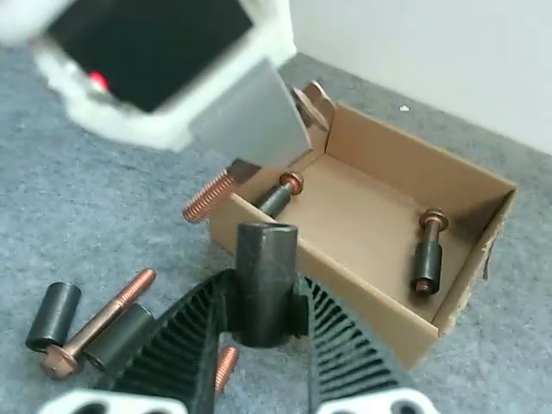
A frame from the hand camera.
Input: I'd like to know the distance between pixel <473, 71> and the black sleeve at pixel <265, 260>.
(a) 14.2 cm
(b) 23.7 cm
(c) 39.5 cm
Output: c
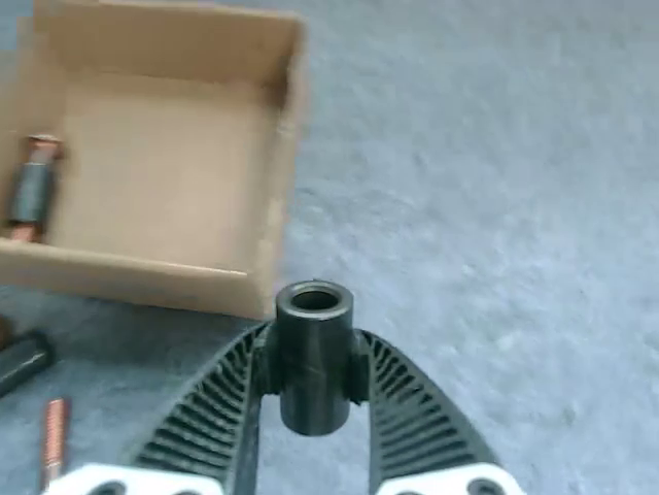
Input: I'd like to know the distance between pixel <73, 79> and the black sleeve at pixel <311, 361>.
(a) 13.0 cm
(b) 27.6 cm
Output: b
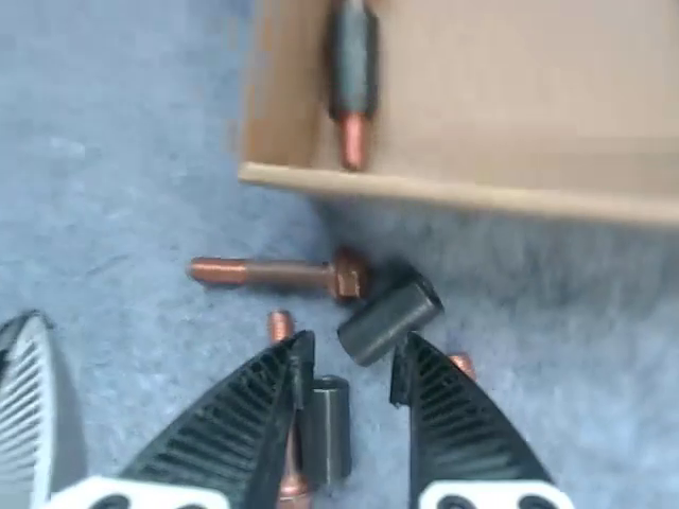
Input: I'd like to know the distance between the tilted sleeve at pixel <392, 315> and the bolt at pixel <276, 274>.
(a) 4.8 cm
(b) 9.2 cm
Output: a
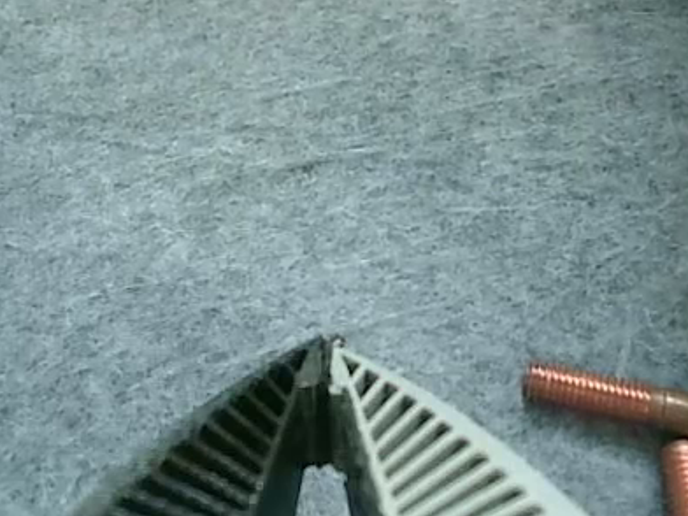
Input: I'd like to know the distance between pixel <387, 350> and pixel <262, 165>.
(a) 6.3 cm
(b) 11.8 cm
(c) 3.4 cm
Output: a
